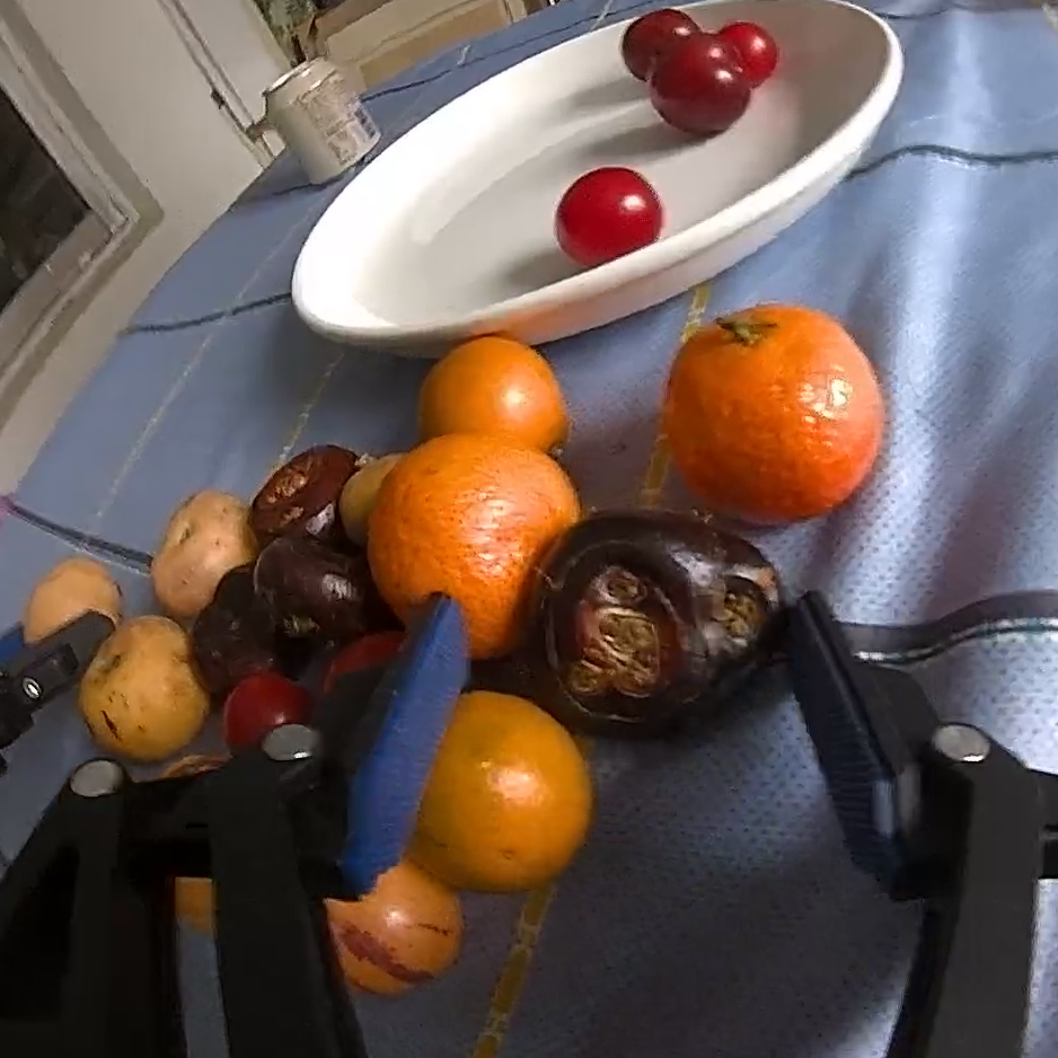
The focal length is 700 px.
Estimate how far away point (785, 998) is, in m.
0.083
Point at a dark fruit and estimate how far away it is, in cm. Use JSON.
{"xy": [652, 620], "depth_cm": 11.2}
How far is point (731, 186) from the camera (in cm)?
22.8
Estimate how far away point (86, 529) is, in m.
0.286
